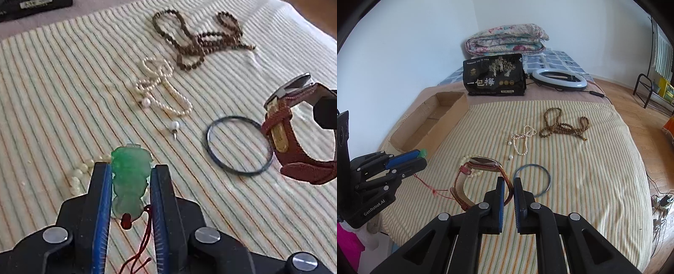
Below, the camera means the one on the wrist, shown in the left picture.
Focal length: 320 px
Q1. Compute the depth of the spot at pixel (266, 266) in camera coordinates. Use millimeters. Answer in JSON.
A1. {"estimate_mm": 74}

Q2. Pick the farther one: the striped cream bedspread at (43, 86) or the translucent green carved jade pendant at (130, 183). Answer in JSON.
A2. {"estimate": "striped cream bedspread"}

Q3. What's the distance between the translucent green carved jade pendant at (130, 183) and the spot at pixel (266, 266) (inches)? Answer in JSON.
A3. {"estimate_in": 2.5}

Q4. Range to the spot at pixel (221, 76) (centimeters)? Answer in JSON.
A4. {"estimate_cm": 36.0}

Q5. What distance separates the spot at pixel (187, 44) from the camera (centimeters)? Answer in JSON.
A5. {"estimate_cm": 39.3}

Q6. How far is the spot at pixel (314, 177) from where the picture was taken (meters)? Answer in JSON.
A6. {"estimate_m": 0.147}

